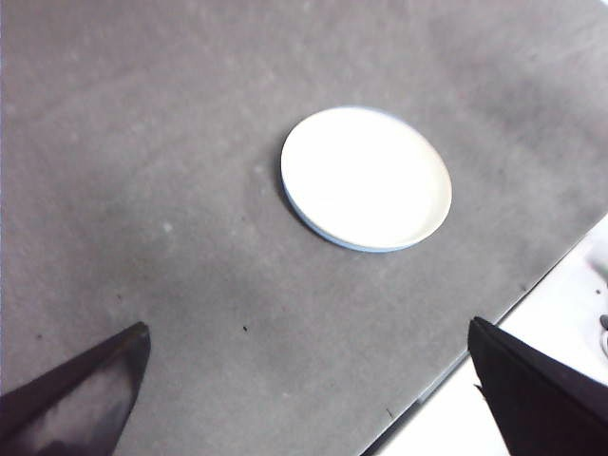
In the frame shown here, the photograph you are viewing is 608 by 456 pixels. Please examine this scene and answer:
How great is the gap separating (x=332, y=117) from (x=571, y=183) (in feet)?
1.11

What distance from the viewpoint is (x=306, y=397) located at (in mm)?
402

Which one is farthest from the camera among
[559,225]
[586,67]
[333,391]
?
[586,67]

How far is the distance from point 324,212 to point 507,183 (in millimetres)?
260

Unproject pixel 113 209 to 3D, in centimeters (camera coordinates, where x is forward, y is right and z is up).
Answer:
(45.4, -20.7, 2.0)

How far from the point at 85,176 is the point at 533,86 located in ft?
2.10

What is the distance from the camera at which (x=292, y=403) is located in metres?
0.40

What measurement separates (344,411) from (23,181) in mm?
400

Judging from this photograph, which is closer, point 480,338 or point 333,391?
point 480,338

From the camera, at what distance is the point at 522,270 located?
50.9 centimetres

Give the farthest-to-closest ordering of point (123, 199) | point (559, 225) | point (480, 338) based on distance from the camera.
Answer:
point (559, 225), point (123, 199), point (480, 338)

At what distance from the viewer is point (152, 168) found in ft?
1.59

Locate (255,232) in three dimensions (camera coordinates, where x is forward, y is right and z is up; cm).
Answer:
(47.0, -6.1, -0.4)

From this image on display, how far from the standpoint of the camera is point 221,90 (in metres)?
0.56

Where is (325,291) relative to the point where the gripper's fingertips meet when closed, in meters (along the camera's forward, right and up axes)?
(0.329, 0.014, -0.037)

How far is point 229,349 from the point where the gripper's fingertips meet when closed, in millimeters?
309

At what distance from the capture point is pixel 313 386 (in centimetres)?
40.7

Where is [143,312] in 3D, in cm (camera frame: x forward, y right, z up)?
(41.2, -15.9, -8.0)

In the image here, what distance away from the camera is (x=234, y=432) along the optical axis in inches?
14.88

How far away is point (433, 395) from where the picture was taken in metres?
0.42

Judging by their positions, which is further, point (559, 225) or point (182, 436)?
point (559, 225)

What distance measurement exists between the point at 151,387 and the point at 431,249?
32.6 centimetres

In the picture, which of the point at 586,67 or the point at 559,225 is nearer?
the point at 559,225

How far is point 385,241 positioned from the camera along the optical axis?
477 millimetres

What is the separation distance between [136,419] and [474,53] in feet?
2.20

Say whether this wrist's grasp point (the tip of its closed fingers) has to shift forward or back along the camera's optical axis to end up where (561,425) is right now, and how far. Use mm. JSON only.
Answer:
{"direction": "back", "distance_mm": 41}

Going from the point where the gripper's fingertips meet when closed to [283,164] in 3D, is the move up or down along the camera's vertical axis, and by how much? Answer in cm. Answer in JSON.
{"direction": "up", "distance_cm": 10.1}
